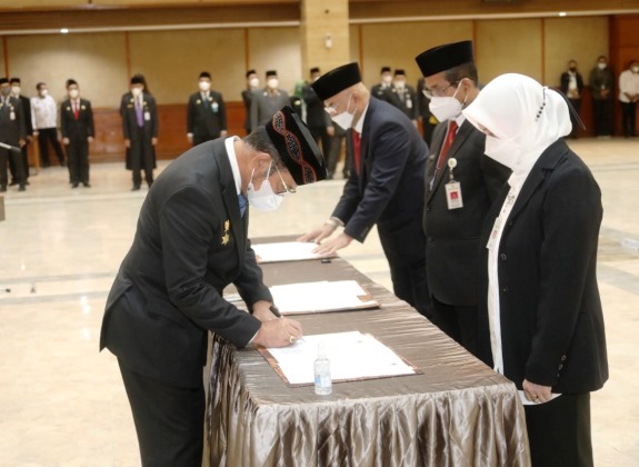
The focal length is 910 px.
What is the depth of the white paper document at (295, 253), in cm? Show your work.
Opposite edges: (257, 261), (329, 256)
Actual size ≈ 31.9 cm
Size in pixels = √((329 − 257)² + (261 − 256)²) = 72 px
Depth = focal length × actual size ÷ size in pixels = 910 × 31.9 ÷ 72 = 403.2 cm
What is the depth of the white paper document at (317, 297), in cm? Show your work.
Opposite edges: (274, 302), (370, 295)
Actual size ≈ 33.7 cm
Size in pixels = √((370 − 274)² + (302 − 295)²) = 96 px
Depth = focal length × actual size ÷ size in pixels = 910 × 33.7 ÷ 96 = 319.4 cm
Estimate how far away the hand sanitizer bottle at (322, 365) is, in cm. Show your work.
Opposite edges: (320, 343), (322, 395)
Actual size ≈ 12.6 cm
Size in pixels = √((322 − 320)² + (395 − 343)²) = 52 px
Depth = focal length × actual size ÷ size in pixels = 910 × 12.6 ÷ 52 = 220.5 cm
